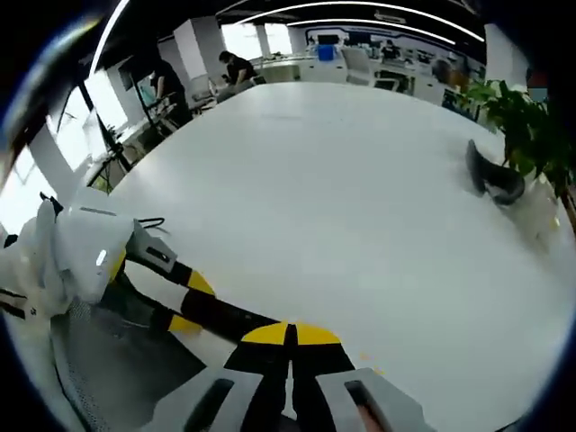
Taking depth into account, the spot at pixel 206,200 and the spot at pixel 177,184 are 13 cm apart.
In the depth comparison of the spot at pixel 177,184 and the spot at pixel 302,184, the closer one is the spot at pixel 302,184.
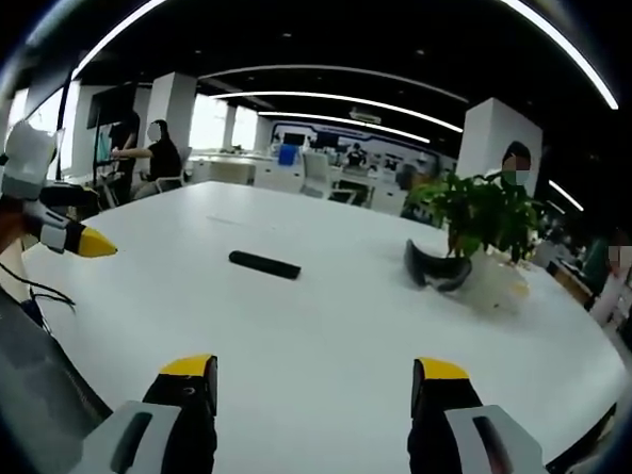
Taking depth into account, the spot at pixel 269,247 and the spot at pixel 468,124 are 353 cm apart.
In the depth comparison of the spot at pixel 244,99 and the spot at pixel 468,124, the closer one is the spot at pixel 468,124.
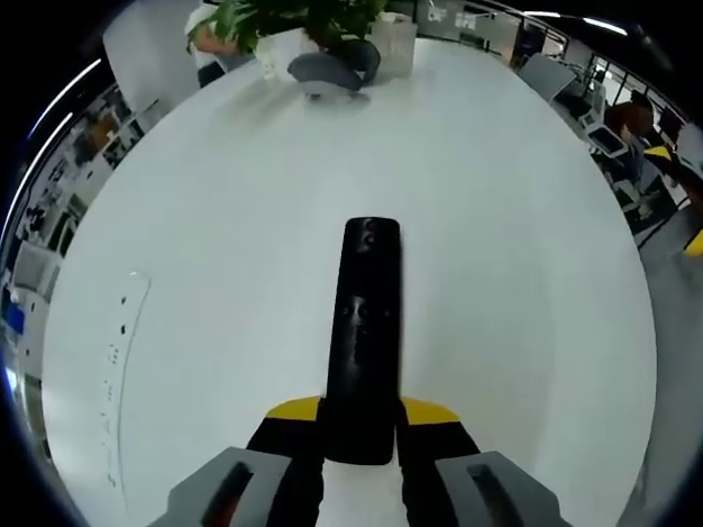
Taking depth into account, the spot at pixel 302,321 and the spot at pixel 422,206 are 13 cm apart.
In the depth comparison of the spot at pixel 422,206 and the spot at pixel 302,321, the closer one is the spot at pixel 302,321.
